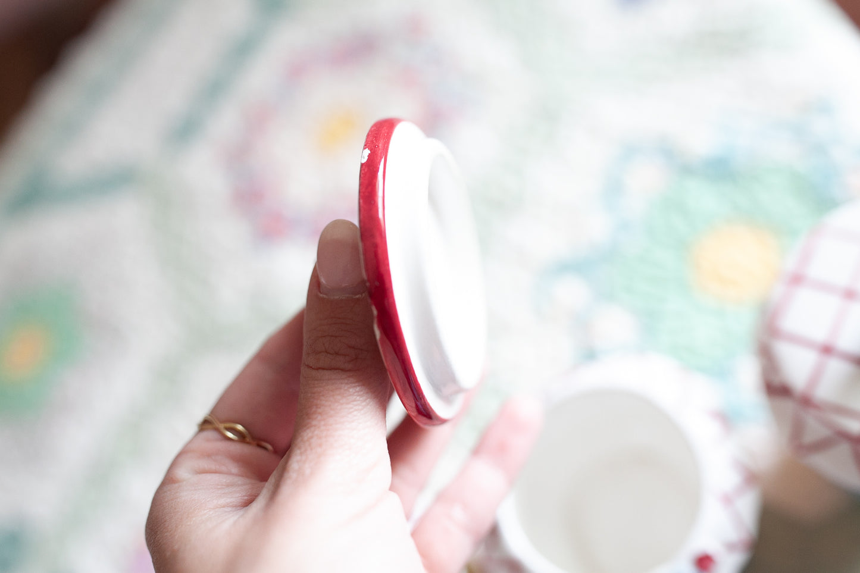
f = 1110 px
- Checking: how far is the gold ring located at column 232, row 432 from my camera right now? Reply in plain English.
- It's roughly 29.3 cm from the lens.
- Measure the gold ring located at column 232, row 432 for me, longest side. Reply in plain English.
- Roughly 2.0 cm.
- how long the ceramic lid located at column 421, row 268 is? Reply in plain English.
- 6.5 cm or so.
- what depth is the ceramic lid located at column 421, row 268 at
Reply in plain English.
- Depth: 23.1 cm.
